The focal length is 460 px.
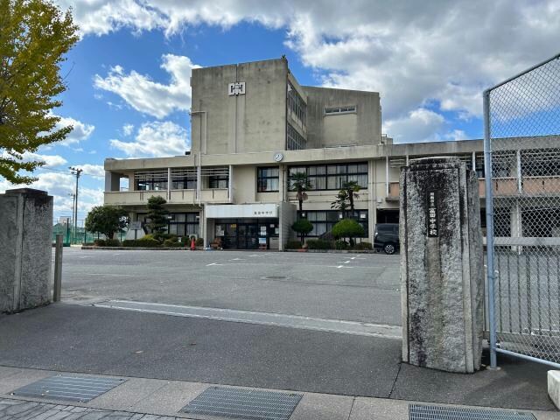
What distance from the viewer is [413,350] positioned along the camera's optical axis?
16.5ft

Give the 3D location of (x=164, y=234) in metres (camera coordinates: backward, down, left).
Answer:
(-38.78, 2.04, 9.76)

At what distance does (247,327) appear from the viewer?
22.5 feet

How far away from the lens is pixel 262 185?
1553 inches

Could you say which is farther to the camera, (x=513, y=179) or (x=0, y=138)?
(x=0, y=138)

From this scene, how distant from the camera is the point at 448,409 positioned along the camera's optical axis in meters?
4.05

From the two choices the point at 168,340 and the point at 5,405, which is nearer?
the point at 5,405

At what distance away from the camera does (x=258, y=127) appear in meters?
41.6

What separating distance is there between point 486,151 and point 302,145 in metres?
42.6

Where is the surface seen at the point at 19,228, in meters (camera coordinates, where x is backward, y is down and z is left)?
(-8.35, 0.34, 4.76)

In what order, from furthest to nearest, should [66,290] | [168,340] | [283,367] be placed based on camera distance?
[66,290]
[168,340]
[283,367]

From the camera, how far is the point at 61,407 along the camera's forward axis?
430 cm

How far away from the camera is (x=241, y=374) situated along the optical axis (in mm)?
5043

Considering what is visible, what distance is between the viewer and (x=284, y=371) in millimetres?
5070

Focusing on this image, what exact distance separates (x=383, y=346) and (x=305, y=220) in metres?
30.5

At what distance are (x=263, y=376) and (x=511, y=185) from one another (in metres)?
3.29

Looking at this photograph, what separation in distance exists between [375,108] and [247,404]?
143 ft

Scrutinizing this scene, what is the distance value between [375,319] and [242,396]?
3838 mm

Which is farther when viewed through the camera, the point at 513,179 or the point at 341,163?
the point at 341,163

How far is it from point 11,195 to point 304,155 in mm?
29621

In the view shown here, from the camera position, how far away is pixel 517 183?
4.68 meters

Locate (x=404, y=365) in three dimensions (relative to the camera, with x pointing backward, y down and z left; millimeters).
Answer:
(-5066, 1722, -1382)

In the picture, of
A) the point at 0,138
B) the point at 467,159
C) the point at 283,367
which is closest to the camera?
the point at 283,367
